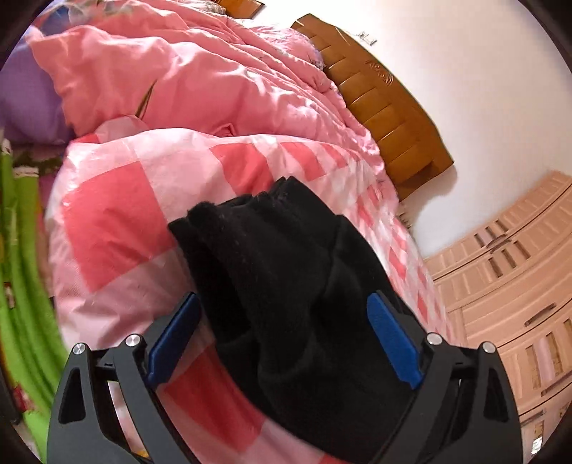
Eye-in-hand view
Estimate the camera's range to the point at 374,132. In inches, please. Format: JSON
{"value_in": 52.9}

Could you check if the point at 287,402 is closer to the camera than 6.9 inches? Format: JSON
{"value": true}

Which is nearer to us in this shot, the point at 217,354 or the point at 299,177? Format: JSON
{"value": "point at 217,354"}

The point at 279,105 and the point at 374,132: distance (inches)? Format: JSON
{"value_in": 49.8}

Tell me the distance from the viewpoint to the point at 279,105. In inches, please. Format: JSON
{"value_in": 14.3}

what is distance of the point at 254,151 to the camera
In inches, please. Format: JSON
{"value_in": 7.5}

